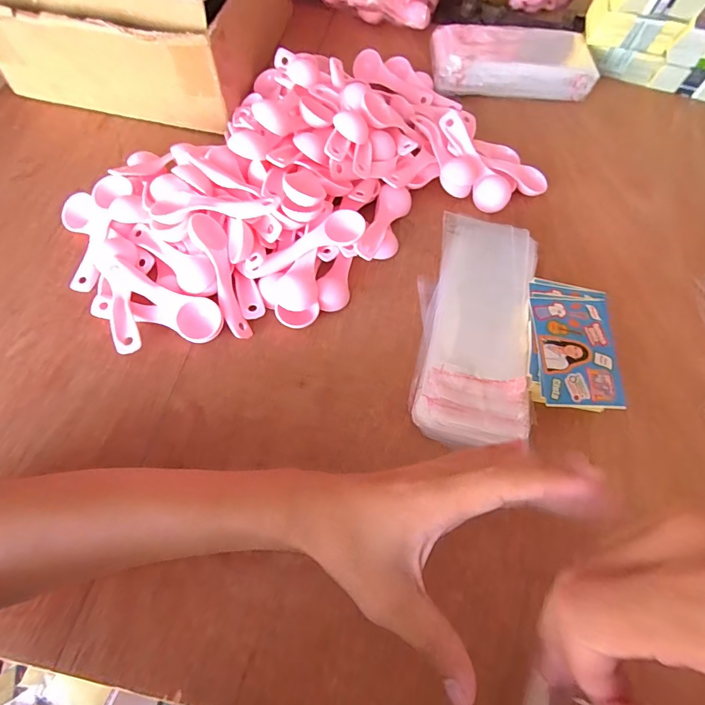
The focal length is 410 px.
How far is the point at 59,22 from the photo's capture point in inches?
15.75

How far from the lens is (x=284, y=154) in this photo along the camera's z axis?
389 millimetres

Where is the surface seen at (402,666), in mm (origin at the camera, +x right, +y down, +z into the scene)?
(33, 204, 268)

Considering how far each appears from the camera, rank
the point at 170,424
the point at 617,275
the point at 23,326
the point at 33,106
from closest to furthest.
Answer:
the point at 170,424 < the point at 23,326 < the point at 617,275 < the point at 33,106

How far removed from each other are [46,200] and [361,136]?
1.095 ft

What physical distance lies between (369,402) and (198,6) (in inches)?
15.49

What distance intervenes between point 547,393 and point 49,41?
1.905ft

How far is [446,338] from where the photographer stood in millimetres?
360

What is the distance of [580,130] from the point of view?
1.717 ft

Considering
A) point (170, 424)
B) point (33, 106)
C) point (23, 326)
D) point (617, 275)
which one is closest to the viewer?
point (170, 424)

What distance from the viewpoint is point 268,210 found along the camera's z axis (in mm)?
352

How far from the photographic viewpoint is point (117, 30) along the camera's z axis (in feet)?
1.278

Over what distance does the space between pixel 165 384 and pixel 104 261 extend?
0.130 m

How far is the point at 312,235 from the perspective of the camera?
378 millimetres

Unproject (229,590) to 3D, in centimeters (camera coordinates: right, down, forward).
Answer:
(-8.5, 16.4, 28.4)

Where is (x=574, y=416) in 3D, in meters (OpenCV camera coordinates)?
(0.189, 0.055, 0.351)

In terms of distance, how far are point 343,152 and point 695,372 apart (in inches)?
15.18

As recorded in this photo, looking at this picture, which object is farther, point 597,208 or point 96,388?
point 597,208

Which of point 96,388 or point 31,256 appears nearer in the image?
point 96,388

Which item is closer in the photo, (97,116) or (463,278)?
(463,278)

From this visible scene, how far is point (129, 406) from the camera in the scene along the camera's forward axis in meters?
0.335

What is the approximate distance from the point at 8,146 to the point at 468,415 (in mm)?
576

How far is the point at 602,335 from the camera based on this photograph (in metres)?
0.336
